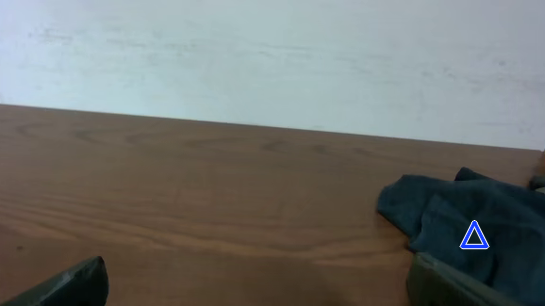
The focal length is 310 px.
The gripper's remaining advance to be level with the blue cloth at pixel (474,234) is 17.2 centimetres.
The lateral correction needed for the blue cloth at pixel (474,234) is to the right.
